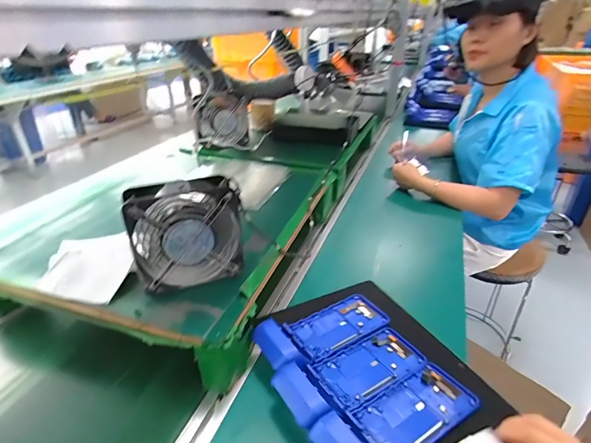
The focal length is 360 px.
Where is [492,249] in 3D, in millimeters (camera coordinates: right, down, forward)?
(622, 92, 1157)

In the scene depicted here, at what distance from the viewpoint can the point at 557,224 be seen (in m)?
2.329

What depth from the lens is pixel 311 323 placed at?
0.586 m

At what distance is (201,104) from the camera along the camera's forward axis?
107.2cm

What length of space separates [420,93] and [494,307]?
1.526m

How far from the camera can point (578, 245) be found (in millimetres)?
2202

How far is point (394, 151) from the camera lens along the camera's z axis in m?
1.278

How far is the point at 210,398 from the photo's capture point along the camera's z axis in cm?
49.0

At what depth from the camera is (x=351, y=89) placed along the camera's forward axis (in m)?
2.093

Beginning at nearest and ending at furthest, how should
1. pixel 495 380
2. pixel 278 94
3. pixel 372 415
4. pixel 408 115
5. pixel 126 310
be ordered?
pixel 372 415 → pixel 126 310 → pixel 495 380 → pixel 278 94 → pixel 408 115

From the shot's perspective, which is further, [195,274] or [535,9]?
[535,9]

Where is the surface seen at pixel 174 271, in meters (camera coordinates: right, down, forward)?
(-0.176, 0.073, 0.512)

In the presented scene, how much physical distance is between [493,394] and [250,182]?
742mm

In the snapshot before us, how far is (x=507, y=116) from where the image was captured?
967 millimetres

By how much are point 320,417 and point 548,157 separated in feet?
2.931

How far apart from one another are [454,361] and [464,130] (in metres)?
0.852

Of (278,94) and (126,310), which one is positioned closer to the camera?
(126,310)

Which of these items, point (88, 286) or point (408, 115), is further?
point (408, 115)

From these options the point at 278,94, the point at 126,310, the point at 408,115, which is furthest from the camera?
the point at 408,115

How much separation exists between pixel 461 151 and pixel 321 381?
0.938 m

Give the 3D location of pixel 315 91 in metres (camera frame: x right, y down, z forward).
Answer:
(0.084, -0.575, 1.627)

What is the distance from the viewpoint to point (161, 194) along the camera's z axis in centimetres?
47.5

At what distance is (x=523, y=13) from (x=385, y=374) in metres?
0.947
